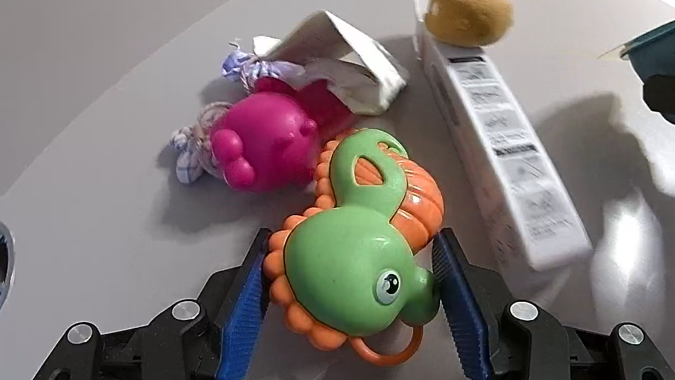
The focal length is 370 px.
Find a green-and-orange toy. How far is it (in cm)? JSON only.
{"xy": [343, 273], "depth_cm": 9.0}
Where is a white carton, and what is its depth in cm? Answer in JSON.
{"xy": [535, 227], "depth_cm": 11.5}
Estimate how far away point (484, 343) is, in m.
0.07
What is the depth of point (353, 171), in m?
0.12
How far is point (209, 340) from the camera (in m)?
0.07
